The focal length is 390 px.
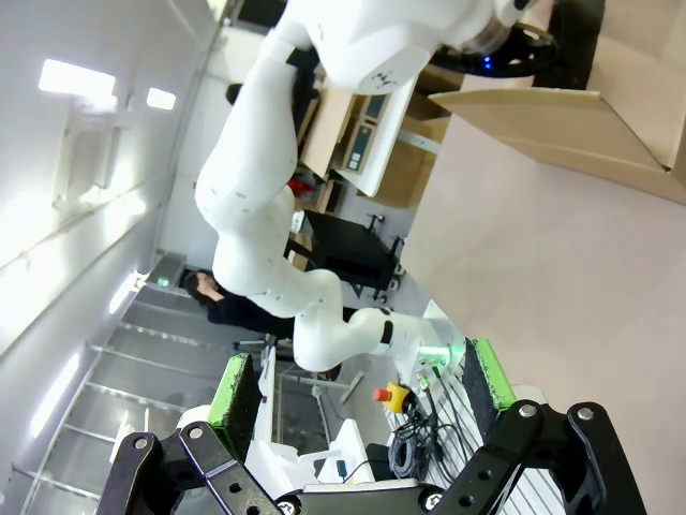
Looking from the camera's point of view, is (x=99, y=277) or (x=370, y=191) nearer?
(x=370, y=191)

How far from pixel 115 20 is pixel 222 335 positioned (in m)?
3.64

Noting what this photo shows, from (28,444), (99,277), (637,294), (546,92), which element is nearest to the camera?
(546,92)

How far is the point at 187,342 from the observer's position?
4207 mm

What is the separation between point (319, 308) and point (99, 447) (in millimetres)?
2917

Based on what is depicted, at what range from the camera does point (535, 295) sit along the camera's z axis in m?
0.55

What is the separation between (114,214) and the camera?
3.46 m

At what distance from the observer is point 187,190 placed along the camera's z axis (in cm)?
537.9

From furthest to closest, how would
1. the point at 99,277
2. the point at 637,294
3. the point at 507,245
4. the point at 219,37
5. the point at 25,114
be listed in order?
the point at 219,37, the point at 99,277, the point at 25,114, the point at 507,245, the point at 637,294

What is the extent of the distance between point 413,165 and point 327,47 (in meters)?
2.06

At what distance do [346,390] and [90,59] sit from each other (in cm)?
340.6

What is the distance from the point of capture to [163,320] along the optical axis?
443.1 centimetres

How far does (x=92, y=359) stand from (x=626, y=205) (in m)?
4.17

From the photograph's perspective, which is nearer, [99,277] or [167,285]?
[99,277]

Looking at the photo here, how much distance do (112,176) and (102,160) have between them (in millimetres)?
343

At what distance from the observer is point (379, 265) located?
2.95 meters

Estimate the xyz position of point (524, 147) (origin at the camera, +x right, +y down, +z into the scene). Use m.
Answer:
(0.276, -0.179, 0.536)

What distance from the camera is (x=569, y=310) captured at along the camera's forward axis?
47.8 cm

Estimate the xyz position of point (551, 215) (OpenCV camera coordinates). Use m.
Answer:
(0.327, -0.078, 0.553)

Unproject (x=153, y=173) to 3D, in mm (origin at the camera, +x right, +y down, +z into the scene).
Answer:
(-2443, -1181, 4560)

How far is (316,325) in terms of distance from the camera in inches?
32.15

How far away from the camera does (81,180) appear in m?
2.56

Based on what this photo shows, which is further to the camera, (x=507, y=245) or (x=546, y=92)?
(x=507, y=245)
